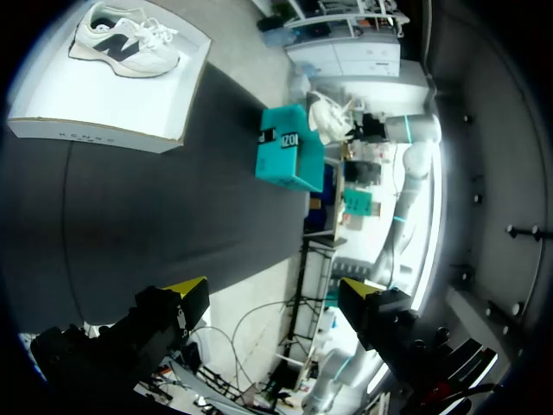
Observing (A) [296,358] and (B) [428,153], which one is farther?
(A) [296,358]

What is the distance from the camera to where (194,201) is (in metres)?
0.443

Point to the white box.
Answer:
(104, 104)

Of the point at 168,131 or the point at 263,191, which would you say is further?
the point at 263,191

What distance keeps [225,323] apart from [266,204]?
163.9 centimetres

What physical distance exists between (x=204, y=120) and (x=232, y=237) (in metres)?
0.377

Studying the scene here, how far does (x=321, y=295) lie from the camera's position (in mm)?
3362

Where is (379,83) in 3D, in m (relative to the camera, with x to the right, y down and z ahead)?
(1.887, -2.340, 2.313)

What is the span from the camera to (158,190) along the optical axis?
0.345 meters

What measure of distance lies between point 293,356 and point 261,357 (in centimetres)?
163.2

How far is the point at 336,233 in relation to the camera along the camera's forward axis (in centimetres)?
268.7

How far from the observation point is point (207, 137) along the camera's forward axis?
17.64 inches

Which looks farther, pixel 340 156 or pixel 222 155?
pixel 340 156

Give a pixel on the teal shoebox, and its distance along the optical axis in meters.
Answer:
(282, 156), 0.608 meters

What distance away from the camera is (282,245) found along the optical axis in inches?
37.40

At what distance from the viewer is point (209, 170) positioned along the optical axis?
475 millimetres

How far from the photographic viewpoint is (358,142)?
3.004 metres

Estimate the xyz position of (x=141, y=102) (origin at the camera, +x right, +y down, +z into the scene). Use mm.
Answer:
(-288, -233, 255)

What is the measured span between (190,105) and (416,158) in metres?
0.618
